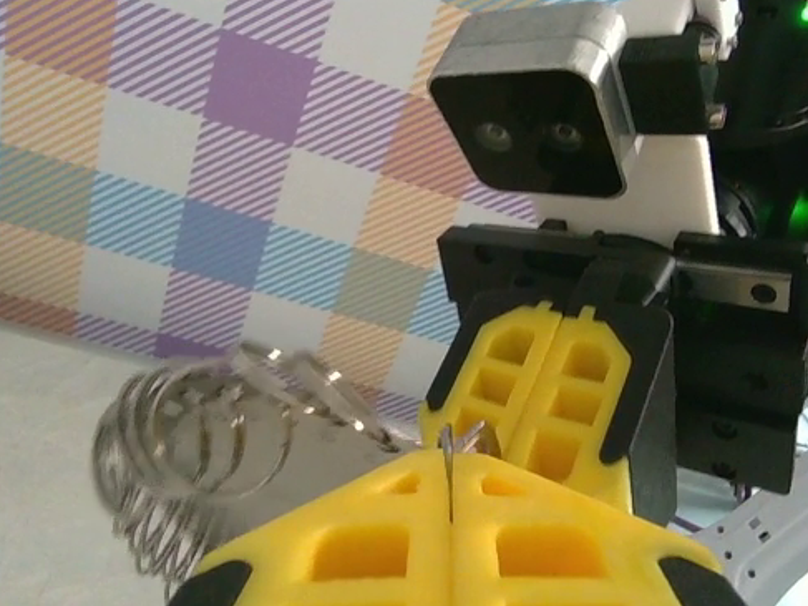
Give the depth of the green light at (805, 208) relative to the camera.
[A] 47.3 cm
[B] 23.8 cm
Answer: [B] 23.8 cm
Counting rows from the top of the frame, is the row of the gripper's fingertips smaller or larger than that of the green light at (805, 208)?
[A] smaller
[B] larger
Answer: [B] larger
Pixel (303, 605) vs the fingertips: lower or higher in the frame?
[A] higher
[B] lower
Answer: [B] lower
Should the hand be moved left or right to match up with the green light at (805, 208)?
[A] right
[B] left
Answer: [A] right
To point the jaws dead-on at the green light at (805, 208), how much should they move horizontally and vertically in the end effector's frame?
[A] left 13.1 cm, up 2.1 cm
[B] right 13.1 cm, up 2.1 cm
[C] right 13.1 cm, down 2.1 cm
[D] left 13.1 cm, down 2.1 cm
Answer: [C] right 13.1 cm, down 2.1 cm
